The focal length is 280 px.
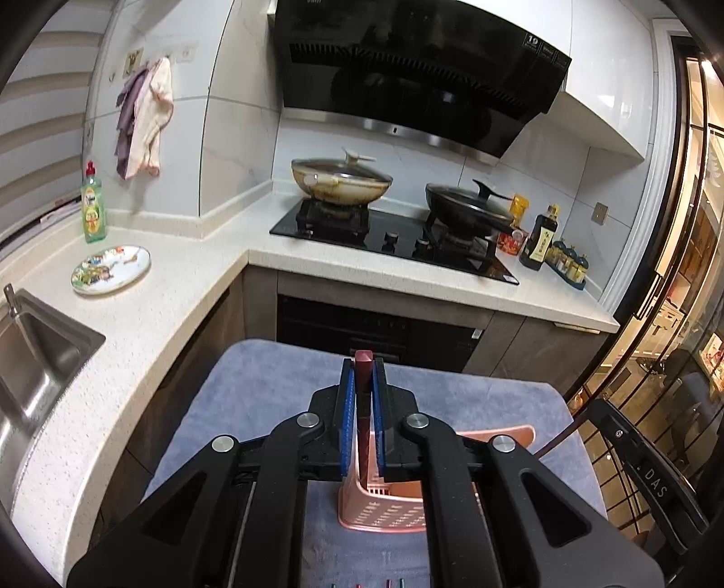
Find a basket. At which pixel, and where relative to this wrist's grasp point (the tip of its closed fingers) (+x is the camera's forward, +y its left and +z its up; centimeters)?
(385, 511), offset (5.7, -2.0, -15.6)

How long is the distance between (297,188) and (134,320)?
91.5 centimetres

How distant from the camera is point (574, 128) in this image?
0.87m

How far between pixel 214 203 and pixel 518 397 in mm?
851

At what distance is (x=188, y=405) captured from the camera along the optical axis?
0.41 m

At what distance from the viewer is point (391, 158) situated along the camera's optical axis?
103.6cm

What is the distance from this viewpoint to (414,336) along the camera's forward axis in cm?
76.8

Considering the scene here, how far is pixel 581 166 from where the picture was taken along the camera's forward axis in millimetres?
971

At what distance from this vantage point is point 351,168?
2.455ft

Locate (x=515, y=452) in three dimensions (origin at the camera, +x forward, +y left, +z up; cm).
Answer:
(5.6, -4.0, -4.2)

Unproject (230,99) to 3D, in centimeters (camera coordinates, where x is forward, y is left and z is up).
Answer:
(52.6, 34.0, 49.7)

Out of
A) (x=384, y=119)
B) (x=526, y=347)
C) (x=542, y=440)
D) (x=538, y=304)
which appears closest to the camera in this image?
(x=542, y=440)

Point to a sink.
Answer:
(32,358)

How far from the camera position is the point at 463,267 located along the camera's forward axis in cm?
78.1

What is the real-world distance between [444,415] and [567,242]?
1.14 m

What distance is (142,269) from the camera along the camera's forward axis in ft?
1.40

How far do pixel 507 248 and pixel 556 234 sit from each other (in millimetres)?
441

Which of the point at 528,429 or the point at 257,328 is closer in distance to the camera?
the point at 528,429

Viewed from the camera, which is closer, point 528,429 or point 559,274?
point 528,429

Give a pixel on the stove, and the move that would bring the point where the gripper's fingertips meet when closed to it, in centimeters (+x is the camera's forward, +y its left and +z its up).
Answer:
[394,240], offset (63.9, -8.8, 18.4)

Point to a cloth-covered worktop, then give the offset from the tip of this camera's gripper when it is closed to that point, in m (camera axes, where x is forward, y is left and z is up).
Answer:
[272, 394], offset (0.254, 0.136, -0.116)
